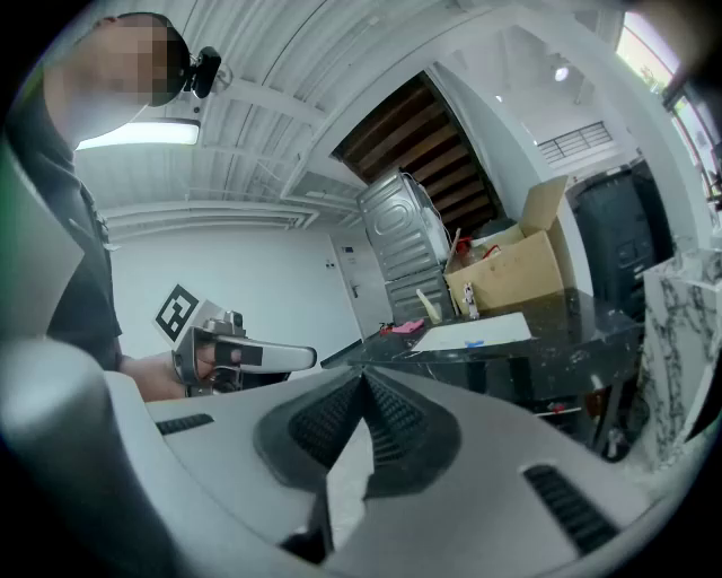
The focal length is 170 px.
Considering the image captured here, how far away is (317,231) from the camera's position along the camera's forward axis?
2947mm

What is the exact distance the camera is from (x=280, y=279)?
7.375ft

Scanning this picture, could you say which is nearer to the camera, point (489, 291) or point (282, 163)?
point (489, 291)

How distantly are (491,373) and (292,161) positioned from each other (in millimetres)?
2437

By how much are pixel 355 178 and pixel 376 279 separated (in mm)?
2139

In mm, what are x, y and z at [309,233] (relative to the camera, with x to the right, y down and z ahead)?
(-914, -914, 2814)

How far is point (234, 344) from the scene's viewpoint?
14.2 cm

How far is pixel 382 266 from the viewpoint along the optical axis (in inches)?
54.98

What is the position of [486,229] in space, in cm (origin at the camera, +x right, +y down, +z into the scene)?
(114.6, -51.7, 132.6)

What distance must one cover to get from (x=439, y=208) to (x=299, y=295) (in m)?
2.374

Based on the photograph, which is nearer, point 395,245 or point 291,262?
point 395,245

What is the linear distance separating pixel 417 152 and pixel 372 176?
2.099 ft

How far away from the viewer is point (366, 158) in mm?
1753

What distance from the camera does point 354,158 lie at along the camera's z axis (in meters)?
1.764

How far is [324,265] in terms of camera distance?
2.850m

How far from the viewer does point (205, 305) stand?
0.456 ft

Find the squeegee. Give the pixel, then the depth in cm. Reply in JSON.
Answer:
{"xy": [474, 341], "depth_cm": 66.7}

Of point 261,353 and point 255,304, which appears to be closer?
point 261,353
